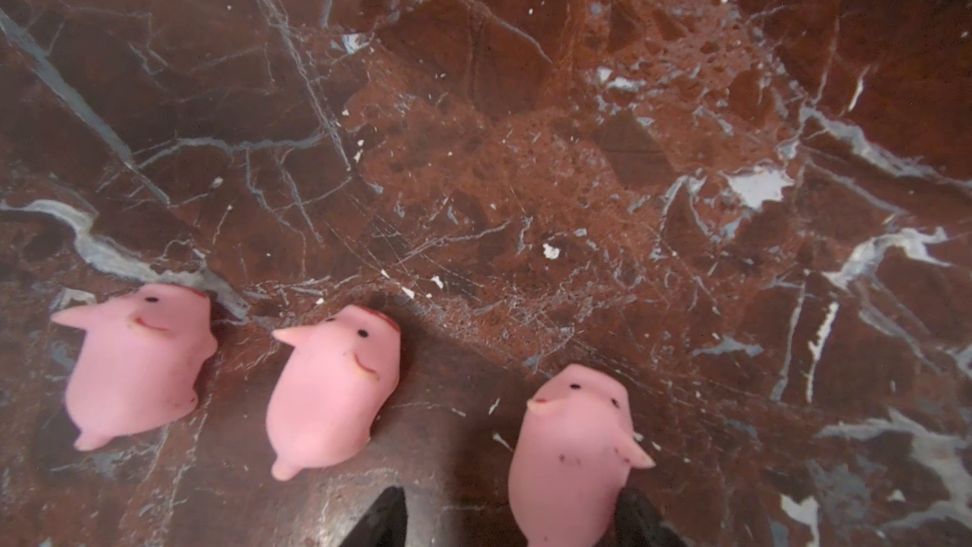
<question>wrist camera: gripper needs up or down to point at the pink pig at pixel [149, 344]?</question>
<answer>Up.</answer>
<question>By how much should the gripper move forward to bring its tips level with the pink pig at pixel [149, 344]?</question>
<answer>30 millimetres.</answer>
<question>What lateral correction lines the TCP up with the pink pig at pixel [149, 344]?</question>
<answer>110 millimetres to the left.</answer>
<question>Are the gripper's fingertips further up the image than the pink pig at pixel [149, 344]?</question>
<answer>No.</answer>
